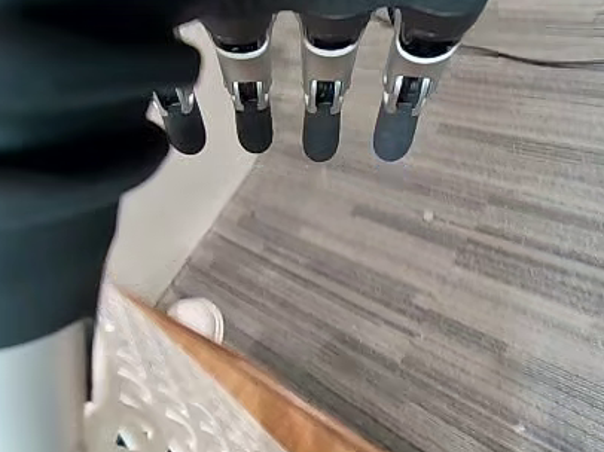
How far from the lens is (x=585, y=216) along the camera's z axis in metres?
0.619

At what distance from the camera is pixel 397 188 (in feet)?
2.500

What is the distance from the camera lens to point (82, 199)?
57mm

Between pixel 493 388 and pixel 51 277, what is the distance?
1.935 feet

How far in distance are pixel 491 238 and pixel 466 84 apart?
0.300 meters

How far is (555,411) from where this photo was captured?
0.516 m

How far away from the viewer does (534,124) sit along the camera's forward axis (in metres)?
0.721

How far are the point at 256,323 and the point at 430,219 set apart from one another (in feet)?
1.037

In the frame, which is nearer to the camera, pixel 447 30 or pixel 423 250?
pixel 447 30

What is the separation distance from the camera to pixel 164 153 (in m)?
0.071

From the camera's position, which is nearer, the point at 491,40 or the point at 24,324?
the point at 24,324

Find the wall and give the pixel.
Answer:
(177, 210)

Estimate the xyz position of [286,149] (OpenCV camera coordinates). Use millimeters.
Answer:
(-31, -148, 918)

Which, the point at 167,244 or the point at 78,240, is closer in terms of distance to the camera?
the point at 78,240

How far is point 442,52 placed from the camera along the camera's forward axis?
0.131 m

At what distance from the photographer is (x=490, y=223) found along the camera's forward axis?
0.666 meters

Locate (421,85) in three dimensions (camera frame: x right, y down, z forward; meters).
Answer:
(0.037, -0.043, 0.148)

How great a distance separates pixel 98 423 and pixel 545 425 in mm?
542
